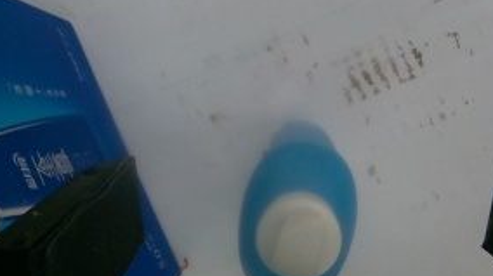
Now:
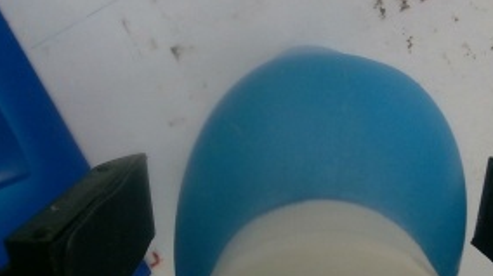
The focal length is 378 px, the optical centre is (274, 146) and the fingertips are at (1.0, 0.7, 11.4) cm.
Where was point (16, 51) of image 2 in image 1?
[107, 113]
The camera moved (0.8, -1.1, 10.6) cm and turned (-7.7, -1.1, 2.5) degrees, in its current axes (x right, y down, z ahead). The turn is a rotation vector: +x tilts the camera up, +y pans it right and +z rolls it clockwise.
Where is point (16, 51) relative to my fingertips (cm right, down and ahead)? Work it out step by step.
Match in image 1: (107, 113)
Lens distortion: small
Corrected for the turn = (107, 113) rotated by (7.7, 1.1, -2.5) degrees = (110, 69)
Shift in x = 110 − 16 = 94 px
Pixels from centre = 110 − 274 = -164 px
Depth = (focal length × move right − pixels from centre × move ahead) ÷ shift = (378 × 0.8 − (-164) × 10.6) ÷ 94 = (302.4 − (-1738.4)) ÷ 94 = 2040.8 ÷ 94 = 21.7 cm
Right of the camera ≈ -15.0 cm
Down from the camera ≈ -5.5 cm
From the fingertips = (right, down, depth) − fingertips = (-15.0, -5.5, 21.7) − (1.0, 0.7, 11.4) = (-16.0, -6.2, 10.3) cm
Would the fingertips close on that exact spot? no
